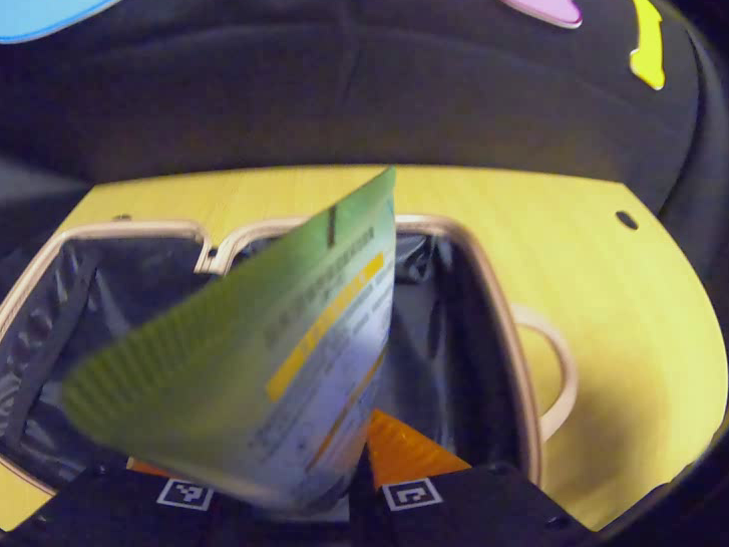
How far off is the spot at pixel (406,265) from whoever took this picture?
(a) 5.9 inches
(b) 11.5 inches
(b) 11.5 inches
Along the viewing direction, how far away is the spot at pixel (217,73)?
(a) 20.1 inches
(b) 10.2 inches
(b) 10.2 inches
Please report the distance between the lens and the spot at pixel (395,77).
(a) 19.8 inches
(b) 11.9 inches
(b) 11.9 inches
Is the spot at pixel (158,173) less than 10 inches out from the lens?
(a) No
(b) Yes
(a) No
